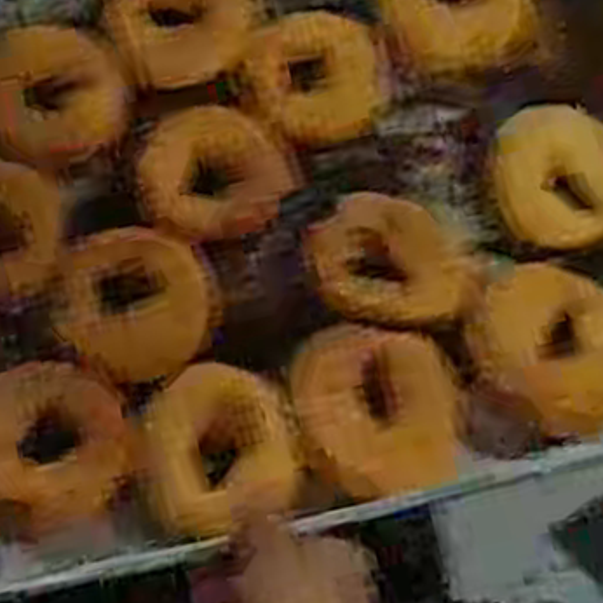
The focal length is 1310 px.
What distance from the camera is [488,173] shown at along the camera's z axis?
75.7cm

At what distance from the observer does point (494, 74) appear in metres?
0.766

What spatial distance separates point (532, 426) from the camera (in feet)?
2.283

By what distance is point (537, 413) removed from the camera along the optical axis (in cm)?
69.7

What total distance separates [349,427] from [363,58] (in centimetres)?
22.3

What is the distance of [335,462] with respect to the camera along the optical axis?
2.219 feet

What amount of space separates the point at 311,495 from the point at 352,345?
0.083 meters

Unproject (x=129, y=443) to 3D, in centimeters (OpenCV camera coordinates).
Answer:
(-8.7, 7.2, 66.9)

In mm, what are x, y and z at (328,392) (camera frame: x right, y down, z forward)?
(13, 47, 689)

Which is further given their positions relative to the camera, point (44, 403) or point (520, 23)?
point (520, 23)

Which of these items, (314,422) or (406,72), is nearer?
(314,422)

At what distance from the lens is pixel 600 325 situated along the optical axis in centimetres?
70.5

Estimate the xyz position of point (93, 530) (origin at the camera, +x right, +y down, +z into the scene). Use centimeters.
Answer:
(-10.4, 11.4, 66.3)

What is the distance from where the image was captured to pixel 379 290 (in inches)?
28.08

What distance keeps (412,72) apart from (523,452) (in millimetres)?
227

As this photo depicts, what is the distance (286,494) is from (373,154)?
20.7cm

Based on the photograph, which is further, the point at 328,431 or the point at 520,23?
the point at 520,23

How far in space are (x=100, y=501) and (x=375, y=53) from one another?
0.304m

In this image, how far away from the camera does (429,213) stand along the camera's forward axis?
0.737 m

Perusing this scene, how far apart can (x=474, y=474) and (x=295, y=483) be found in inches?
3.70

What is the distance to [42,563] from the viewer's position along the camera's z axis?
661 mm
